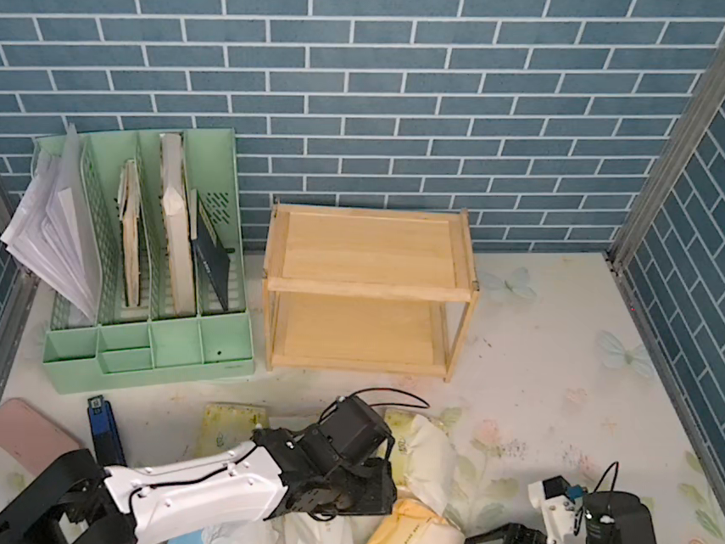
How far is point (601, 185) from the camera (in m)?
1.154
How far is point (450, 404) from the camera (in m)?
1.029
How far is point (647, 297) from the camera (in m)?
1.204
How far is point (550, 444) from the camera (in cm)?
99.5
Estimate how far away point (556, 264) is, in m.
1.242
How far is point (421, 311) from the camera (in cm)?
113.5
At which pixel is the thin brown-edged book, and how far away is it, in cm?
(131, 187), 103.1 cm
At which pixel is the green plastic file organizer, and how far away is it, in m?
(174, 288), 1.060 m
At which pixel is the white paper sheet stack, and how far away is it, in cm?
(56, 228), 90.3 cm
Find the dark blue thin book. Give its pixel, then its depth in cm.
(214, 260), 104.4 cm
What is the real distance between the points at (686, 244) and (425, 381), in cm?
51.5
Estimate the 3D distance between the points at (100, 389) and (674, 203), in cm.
105.2
